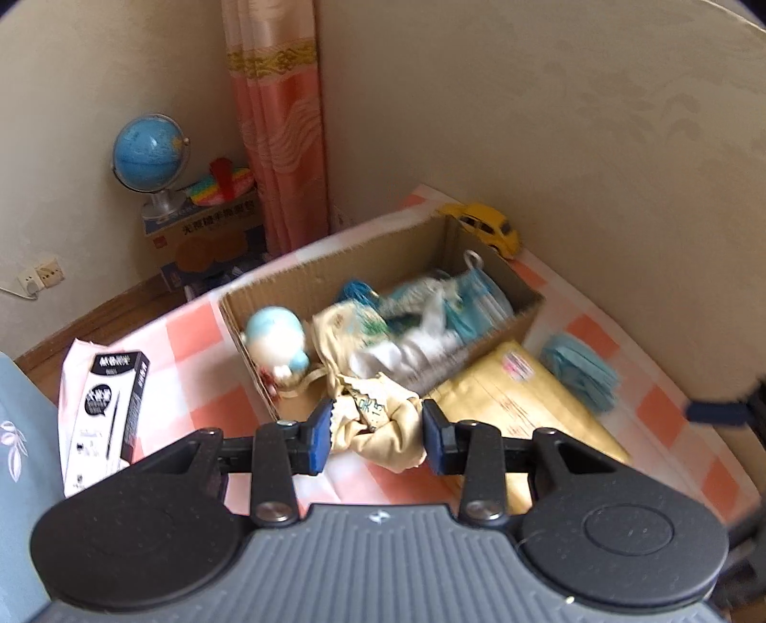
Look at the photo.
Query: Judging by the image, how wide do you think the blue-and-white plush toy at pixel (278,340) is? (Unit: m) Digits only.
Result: 0.045
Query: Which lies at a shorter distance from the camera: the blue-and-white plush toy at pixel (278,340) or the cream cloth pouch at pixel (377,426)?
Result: cream cloth pouch
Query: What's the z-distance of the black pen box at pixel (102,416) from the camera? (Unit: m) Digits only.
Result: 0.240
